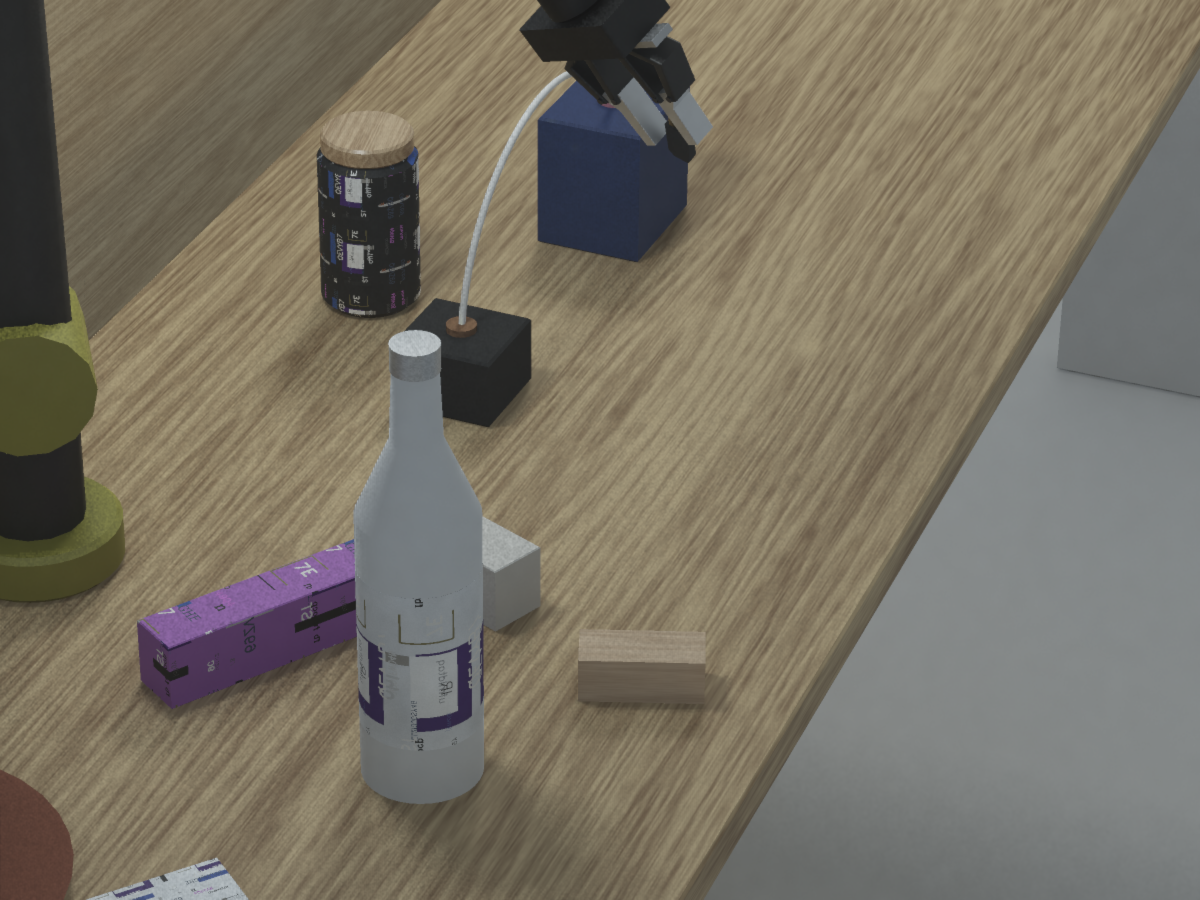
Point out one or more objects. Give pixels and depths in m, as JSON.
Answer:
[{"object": "jar", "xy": [369, 214], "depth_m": 2.711}, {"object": "block", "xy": [641, 666], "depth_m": 2.334}]

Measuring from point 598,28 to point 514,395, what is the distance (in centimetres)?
40.9

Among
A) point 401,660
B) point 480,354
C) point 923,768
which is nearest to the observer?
point 401,660

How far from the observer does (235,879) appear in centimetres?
219.2

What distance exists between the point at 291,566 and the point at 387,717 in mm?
197

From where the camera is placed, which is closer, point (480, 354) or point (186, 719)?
point (186, 719)

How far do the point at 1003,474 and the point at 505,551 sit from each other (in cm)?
177.4

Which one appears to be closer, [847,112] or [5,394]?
[5,394]

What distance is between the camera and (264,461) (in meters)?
2.590

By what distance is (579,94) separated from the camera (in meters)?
2.844

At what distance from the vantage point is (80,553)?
2429mm

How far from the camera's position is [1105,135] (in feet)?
9.947

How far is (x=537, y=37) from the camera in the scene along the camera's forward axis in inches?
93.97

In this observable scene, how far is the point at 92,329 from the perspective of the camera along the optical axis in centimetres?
294.9

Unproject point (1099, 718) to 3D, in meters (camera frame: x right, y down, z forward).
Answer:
(0.500, 0.269, 3.718)

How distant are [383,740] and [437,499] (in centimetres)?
17.2

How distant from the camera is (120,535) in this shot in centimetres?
246.4

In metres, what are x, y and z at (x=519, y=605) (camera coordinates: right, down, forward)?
(-0.052, 0.101, 2.422)
